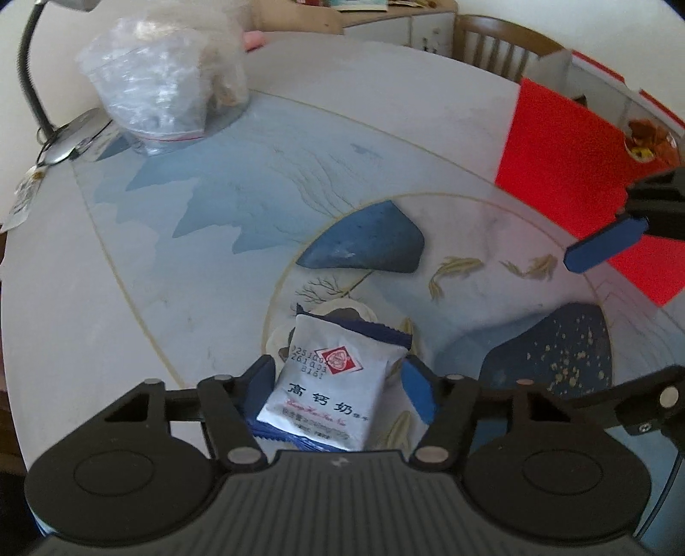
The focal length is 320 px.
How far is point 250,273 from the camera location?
0.223 meters

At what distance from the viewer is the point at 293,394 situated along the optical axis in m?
0.148

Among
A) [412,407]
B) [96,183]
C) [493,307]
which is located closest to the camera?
[412,407]

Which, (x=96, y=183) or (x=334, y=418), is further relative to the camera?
(x=96, y=183)

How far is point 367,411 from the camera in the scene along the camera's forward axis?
14.4 cm

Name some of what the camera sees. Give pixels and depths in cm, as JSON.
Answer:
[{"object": "desk", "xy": [128, 265], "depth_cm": 23.8}, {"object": "white-and-blue snack packet", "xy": [329, 391], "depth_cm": 14.8}]

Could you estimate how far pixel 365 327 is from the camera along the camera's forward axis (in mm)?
159

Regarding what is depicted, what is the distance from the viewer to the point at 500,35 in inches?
27.47

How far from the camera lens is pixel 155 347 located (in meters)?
0.195

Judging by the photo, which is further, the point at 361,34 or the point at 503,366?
the point at 361,34

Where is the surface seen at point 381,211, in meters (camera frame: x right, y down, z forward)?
(0.034, -0.057, 0.245)

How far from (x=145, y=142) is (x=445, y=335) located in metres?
0.387

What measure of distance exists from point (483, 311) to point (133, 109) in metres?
0.398

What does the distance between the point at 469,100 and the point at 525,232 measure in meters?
0.240

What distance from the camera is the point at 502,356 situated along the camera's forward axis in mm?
176

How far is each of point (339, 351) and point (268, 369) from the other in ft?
0.120

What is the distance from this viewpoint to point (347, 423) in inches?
5.63

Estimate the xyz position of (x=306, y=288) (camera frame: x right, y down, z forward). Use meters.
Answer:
(-0.021, 0.002, 0.212)
